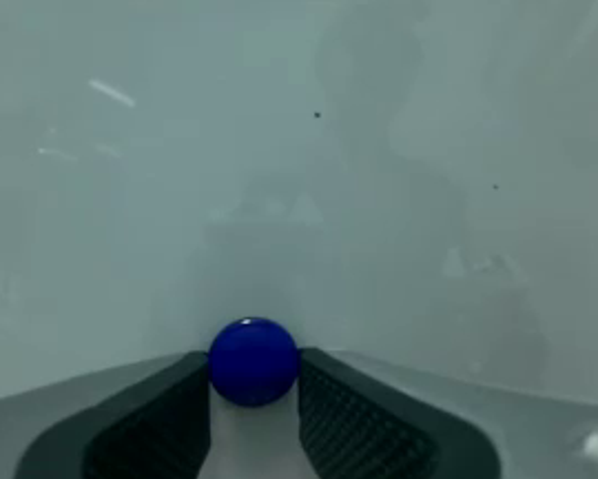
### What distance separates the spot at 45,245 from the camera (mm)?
98 mm.

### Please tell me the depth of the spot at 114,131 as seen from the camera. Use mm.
101 mm.

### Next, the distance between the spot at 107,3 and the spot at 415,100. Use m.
0.133 m.

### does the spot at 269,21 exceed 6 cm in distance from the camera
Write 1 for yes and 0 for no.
1

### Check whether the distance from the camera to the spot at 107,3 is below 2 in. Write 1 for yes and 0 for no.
0

